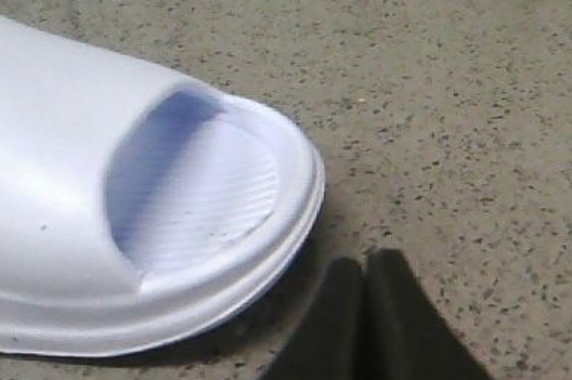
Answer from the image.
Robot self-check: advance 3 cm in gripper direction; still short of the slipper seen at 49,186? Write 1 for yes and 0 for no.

1

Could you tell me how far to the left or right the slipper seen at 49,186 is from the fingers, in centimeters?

left: 7.0 cm

